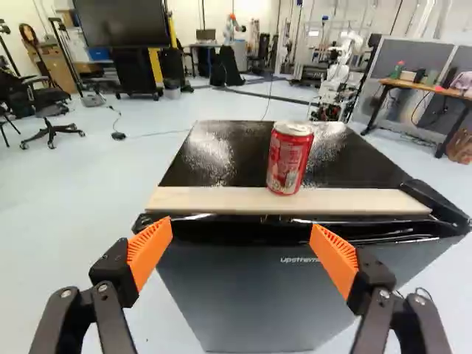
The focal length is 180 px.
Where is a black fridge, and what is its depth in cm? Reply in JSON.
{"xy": [254, 296], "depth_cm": 34.6}
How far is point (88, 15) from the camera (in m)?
2.773
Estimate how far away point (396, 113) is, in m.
2.696
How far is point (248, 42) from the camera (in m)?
6.894
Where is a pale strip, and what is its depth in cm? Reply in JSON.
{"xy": [222, 201], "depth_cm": 26.8}
